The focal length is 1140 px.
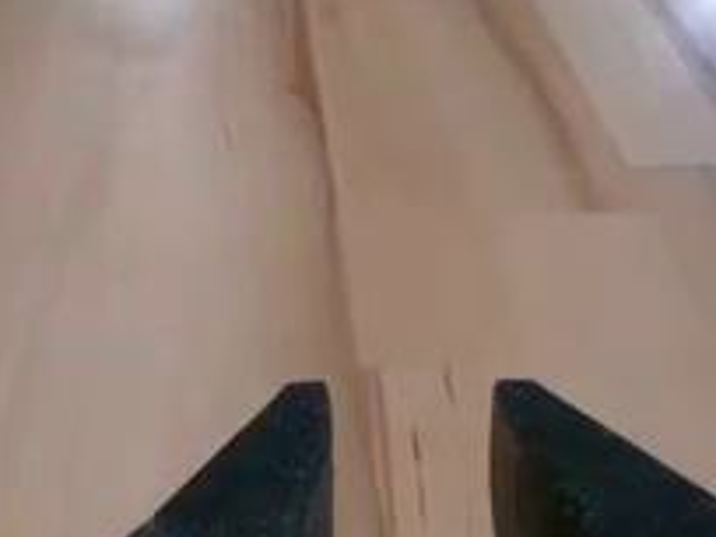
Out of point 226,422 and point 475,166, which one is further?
point 475,166

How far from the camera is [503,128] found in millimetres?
368

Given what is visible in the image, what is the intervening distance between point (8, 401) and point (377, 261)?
103 millimetres

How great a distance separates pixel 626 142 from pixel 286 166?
4.36 inches

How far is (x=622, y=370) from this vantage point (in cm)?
27.8

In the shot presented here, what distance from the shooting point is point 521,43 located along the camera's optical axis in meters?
0.42

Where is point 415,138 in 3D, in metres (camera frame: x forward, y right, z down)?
(0.360, 0.018, -0.041)

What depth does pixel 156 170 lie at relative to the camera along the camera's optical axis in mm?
335

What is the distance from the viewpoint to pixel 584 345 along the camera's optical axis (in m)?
0.28

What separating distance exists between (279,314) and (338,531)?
0.227 ft

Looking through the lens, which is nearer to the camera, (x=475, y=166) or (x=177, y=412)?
(x=177, y=412)

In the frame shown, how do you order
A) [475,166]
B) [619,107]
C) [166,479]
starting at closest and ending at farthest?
[166,479] → [475,166] → [619,107]

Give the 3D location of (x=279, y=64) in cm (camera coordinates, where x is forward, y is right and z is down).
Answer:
(39.4, -2.8, -7.1)

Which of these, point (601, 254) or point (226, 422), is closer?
point (226, 422)

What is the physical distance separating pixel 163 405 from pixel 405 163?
0.410 feet

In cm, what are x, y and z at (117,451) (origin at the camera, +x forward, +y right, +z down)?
(24.5, -5.2, 3.9)

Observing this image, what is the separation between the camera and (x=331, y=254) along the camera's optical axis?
0.31 metres

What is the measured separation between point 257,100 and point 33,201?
8.8 cm

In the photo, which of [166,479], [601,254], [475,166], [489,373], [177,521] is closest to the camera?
[177,521]

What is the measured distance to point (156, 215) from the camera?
317mm

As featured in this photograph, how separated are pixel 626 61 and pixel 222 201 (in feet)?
0.56

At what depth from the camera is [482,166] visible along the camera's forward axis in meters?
0.35

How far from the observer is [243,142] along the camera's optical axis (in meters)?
0.35
